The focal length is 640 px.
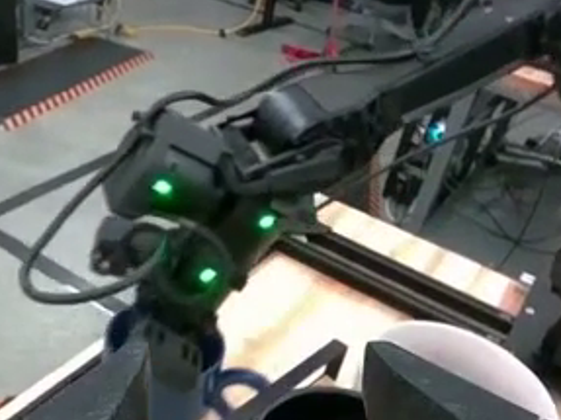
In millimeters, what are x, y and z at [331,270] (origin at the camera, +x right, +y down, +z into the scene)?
(64, 82, 851)

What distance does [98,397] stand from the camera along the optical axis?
78 mm

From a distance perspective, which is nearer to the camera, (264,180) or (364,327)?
(264,180)

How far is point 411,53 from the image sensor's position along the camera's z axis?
0.48m

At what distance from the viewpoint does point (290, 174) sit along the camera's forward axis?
43.9 cm

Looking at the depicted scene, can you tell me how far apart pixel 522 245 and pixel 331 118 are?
2510 millimetres

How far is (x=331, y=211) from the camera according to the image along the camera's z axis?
39.06 inches

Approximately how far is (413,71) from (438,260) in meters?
0.51

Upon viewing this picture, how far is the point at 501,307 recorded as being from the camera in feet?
2.82

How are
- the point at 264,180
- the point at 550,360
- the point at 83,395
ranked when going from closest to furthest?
1. the point at 83,395
2. the point at 264,180
3. the point at 550,360

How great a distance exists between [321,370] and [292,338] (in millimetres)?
70

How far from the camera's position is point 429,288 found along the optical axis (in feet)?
2.80

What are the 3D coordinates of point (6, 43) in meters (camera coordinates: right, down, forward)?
(-1.667, -1.013, 3.748)

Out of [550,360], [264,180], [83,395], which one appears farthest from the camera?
[550,360]

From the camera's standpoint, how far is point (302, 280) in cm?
83.0

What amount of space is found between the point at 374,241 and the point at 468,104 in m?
1.36

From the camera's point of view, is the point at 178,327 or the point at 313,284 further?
the point at 313,284

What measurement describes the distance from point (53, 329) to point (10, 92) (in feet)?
6.66

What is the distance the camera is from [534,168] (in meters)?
3.46

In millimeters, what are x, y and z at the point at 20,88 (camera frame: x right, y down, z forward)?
(-1494, -697, 3530)

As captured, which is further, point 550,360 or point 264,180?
point 550,360

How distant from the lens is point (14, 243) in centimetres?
223.5

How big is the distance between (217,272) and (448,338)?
169 millimetres
